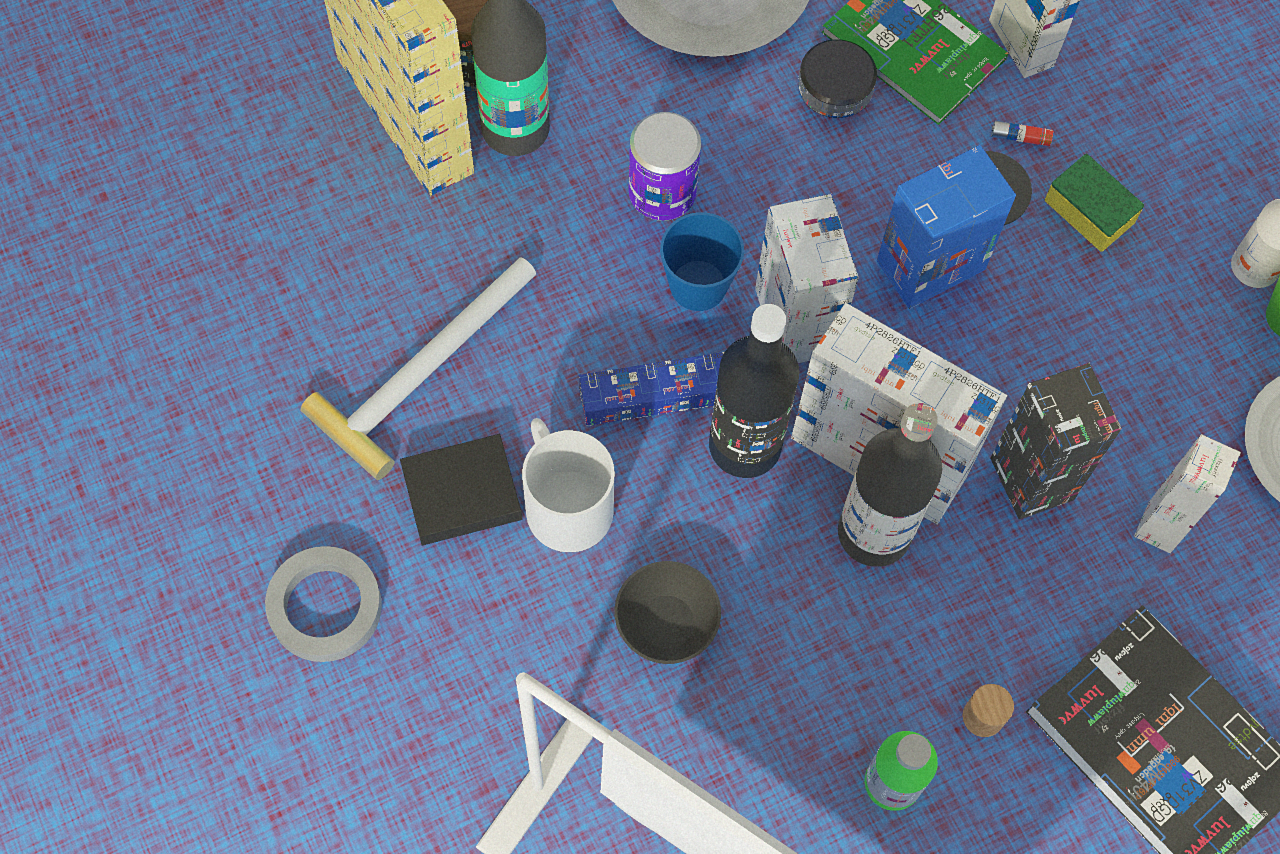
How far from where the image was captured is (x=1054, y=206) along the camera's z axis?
83.15 inches

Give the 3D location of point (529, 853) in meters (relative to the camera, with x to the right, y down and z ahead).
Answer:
(-0.105, 0.406, 1.845)

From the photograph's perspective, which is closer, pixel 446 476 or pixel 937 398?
pixel 937 398

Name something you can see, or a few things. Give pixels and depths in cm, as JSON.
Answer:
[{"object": "hammer", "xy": [411, 375], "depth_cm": 200.2}, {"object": "book", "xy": [920, 50], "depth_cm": 217.6}]

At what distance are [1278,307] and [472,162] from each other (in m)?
0.866

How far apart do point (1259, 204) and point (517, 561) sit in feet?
2.966

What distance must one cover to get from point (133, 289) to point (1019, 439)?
36.89 inches

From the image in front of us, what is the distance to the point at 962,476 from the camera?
188.2 cm

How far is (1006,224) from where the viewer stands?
211.0 centimetres

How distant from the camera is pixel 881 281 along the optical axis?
208.2 cm

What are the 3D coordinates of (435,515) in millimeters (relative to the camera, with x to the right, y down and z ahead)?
(-205, 89, 1941)

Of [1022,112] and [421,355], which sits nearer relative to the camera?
[421,355]

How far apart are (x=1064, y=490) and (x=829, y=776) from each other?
0.371 meters

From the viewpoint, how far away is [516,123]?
2.067m

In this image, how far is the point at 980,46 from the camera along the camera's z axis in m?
2.180

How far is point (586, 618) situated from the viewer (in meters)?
1.934

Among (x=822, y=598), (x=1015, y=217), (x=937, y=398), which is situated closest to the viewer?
(x=937, y=398)

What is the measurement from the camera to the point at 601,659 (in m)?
1.918
